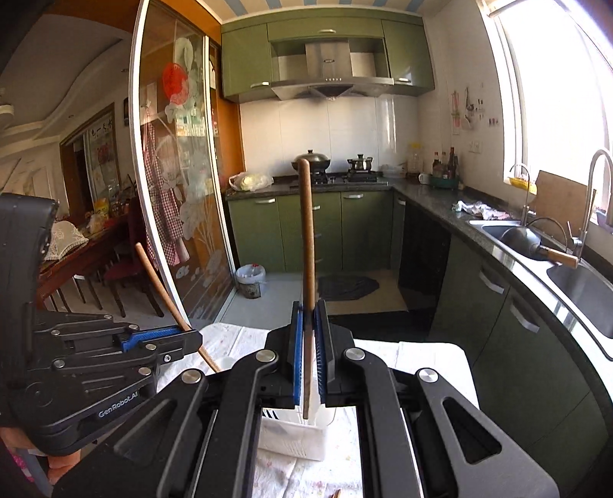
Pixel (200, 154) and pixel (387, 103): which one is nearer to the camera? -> pixel (200, 154)
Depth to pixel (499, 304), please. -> around 0.52 m
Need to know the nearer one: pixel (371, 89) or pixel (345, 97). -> pixel (371, 89)
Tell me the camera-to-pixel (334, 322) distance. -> around 1.54 m
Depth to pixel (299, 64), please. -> around 1.73 m
